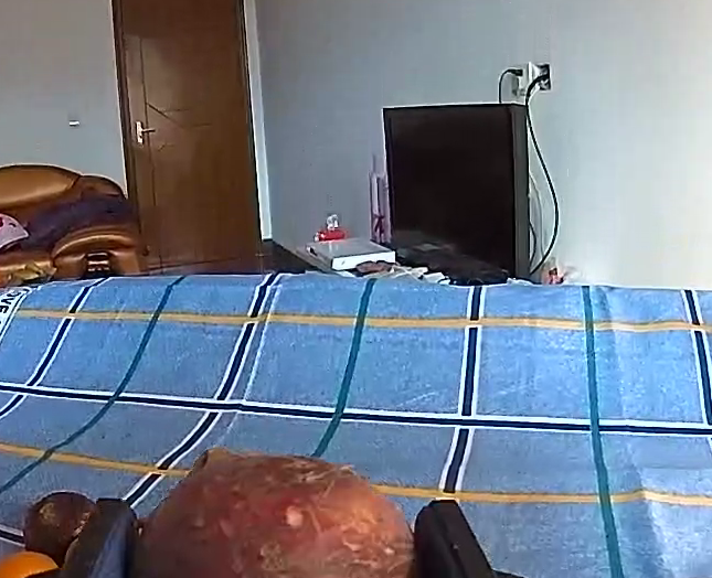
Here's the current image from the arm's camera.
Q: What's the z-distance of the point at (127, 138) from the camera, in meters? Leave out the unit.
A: 4.23
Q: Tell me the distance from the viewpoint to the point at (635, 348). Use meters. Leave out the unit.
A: 0.42
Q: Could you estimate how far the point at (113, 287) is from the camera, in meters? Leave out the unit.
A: 0.53
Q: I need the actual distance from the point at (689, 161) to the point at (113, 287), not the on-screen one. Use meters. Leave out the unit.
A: 1.22
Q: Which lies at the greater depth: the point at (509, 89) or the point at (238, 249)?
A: point at (238, 249)
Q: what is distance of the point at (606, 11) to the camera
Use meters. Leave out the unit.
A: 1.44
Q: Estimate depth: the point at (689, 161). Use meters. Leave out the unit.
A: 1.30
